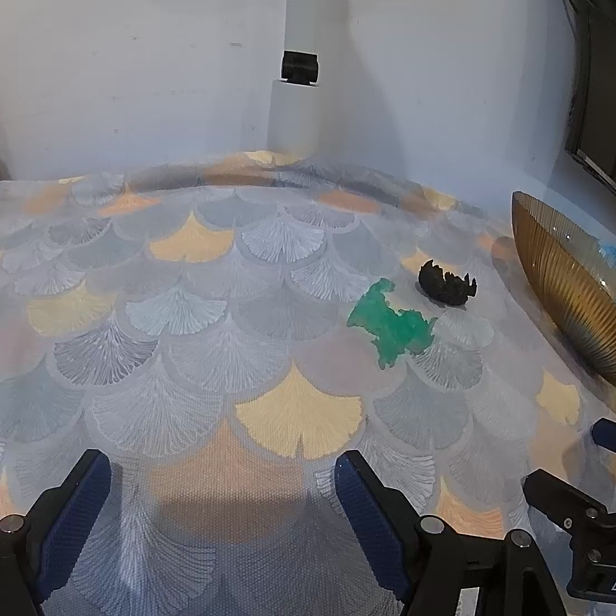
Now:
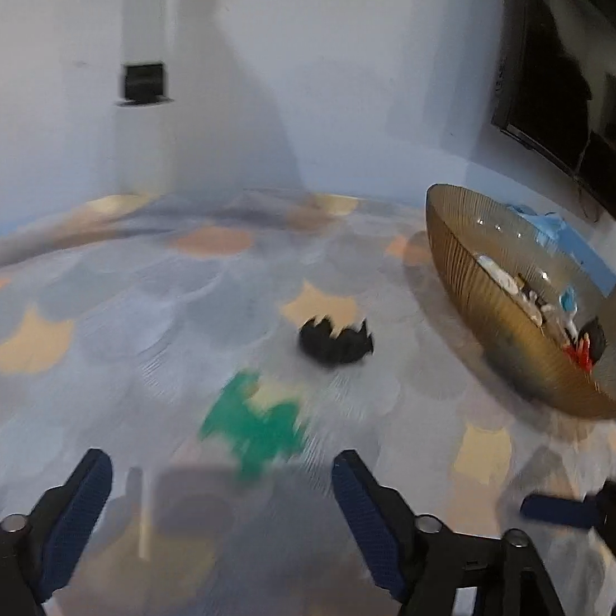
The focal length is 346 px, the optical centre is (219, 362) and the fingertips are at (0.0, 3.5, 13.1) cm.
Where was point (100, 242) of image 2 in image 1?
[247, 185]
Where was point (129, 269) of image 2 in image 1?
[280, 204]
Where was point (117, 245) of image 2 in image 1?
[265, 189]
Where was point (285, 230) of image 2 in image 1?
[400, 209]
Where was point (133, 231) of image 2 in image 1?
[280, 182]
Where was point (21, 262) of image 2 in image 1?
[171, 189]
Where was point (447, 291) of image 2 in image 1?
[528, 278]
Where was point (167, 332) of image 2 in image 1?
[317, 251]
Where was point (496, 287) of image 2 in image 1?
[577, 267]
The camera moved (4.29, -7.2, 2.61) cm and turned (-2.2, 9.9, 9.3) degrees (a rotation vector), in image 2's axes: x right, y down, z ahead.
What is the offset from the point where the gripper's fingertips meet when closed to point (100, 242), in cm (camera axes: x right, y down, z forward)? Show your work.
In image 1: (247, 185)
Lens distortion: too large to triangulate
Depth ≈ 22.7 cm
Right of the camera ≈ -8.5 cm
Down from the camera ≈ -8.6 cm
From the fingertips = (right, down, depth) - fingertips = (-8.5, -8.6, 22.7) - (0.0, 3.5, 13.1) = (-8.5, -12.1, 9.6) cm
Would closing now pinch that exact spot? no
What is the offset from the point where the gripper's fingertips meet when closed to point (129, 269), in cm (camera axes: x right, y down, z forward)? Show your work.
In image 1: (280, 204)
Lens distortion: too large to triangulate
Depth ≈ 21.3 cm
Right of the camera ≈ -5.8 cm
Down from the camera ≈ -6.1 cm
From the fingertips = (right, down, depth) - fingertips = (-5.8, -6.1, 21.3) - (0.0, 3.5, 13.1) = (-5.8, -9.6, 8.2) cm
Would closing now pinch that exact spot? no
